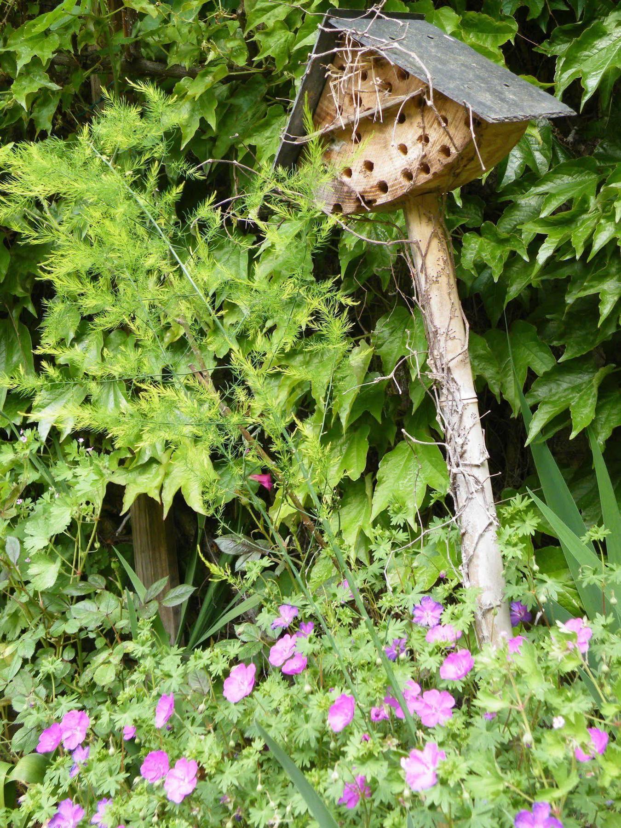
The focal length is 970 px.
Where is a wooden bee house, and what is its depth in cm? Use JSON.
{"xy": [410, 158], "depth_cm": 110.8}
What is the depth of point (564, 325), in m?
1.30
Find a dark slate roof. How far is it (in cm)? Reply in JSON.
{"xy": [422, 64], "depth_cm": 102.5}
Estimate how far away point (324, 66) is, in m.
1.16
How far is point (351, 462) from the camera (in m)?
1.38
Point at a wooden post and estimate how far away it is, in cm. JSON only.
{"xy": [457, 411], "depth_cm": 113.9}
